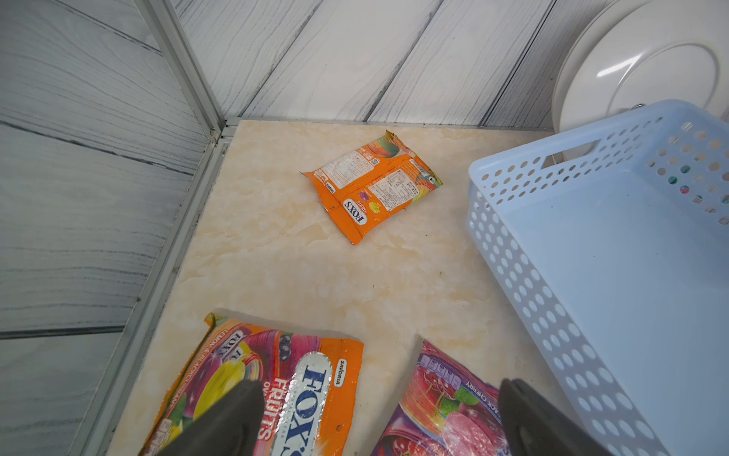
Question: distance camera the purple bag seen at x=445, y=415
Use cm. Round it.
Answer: 23 cm

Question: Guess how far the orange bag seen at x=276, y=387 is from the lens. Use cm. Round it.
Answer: 22 cm

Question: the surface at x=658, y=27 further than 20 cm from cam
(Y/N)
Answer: Y

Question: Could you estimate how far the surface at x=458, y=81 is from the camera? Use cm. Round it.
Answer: 43 cm

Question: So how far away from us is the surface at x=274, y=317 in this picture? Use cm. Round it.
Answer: 28 cm

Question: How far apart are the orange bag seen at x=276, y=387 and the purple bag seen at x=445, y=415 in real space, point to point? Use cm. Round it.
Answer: 15 cm

